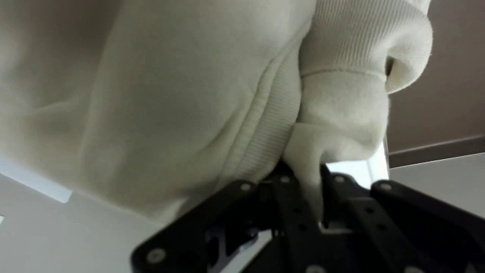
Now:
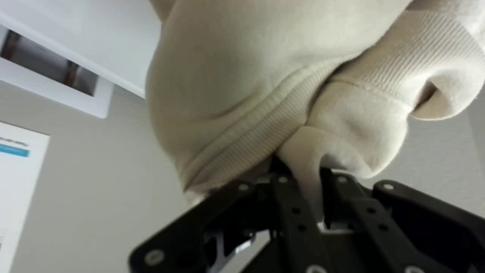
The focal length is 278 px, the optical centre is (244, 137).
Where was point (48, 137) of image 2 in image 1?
[3, 217]
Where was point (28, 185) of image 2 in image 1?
out of view
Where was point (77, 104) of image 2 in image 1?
[38, 187]
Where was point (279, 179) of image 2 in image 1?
on the gripper
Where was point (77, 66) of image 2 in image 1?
hidden
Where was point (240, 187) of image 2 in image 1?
on the gripper
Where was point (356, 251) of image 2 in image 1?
on the gripper
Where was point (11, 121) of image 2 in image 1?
out of view
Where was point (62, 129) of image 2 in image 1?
[16, 210]
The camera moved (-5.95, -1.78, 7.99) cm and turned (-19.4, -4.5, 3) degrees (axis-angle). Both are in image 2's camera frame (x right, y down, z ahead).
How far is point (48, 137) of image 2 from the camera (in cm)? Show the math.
Same point in image 1: (3, 217)
Lens distortion: small
Without the rotation = (3, 217) rotated by (19.4, 4.5, -3) degrees = (49, 130)
Disparity in y = 130 - 137 = -7 px, too small to triangulate
Depth ≈ 55.0 cm
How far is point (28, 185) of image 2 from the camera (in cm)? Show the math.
Same point in image 1: out of view, so can't triangulate
Depth ≈ 50.9 cm
